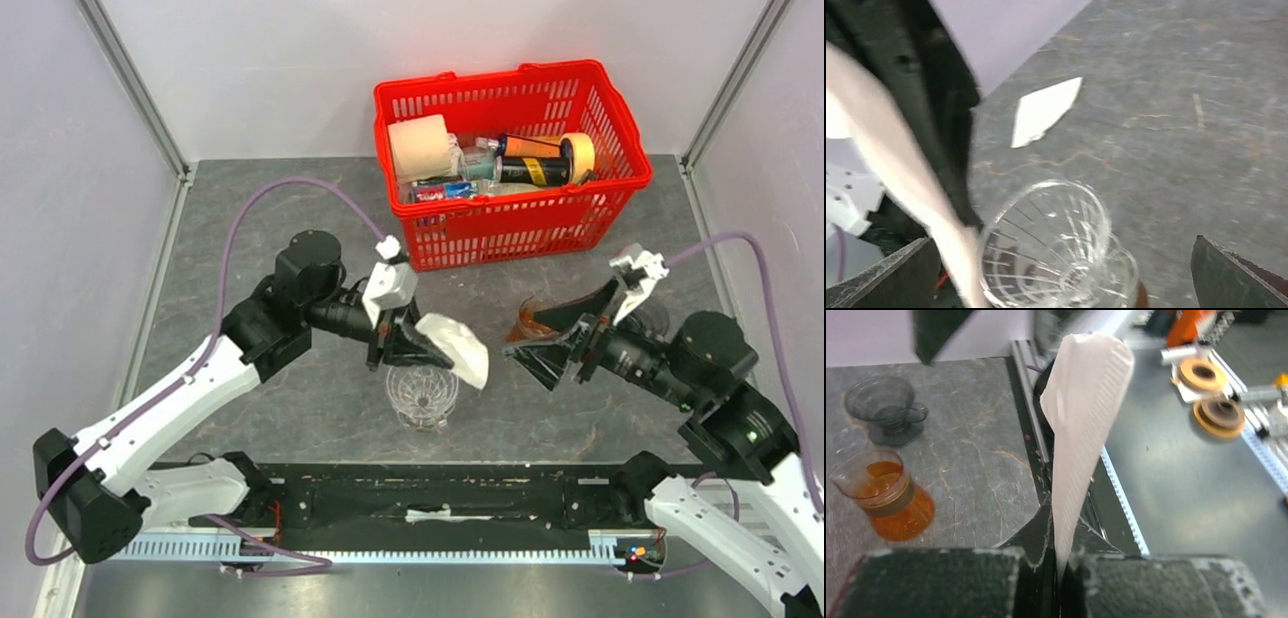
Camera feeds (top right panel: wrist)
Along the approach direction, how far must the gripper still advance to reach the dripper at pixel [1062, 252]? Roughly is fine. 12 centimetres forward.
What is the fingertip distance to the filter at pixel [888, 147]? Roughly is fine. 9 centimetres.
